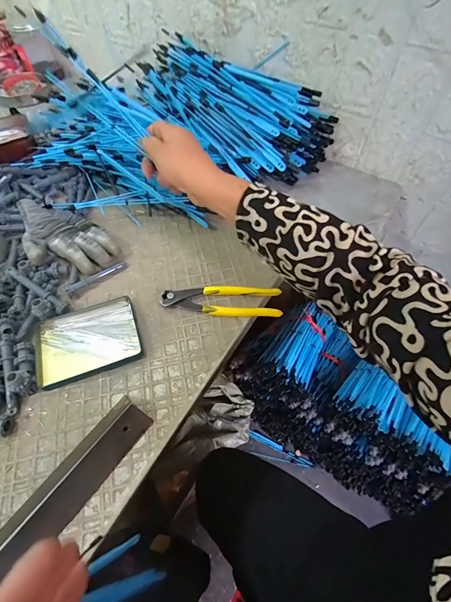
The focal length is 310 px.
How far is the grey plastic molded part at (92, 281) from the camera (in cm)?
46.1
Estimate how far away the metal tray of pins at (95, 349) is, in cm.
41.1
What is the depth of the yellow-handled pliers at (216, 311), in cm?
43.6
